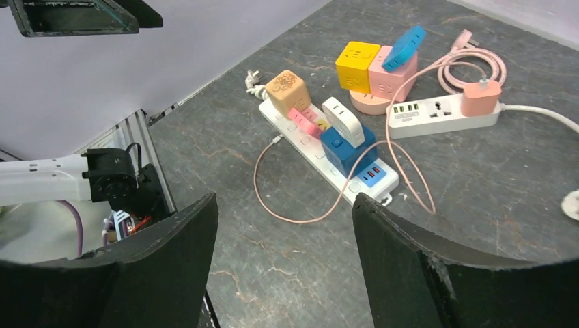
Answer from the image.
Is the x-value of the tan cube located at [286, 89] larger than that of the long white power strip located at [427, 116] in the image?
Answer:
no
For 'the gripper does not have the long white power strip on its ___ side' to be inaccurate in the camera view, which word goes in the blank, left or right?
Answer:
right
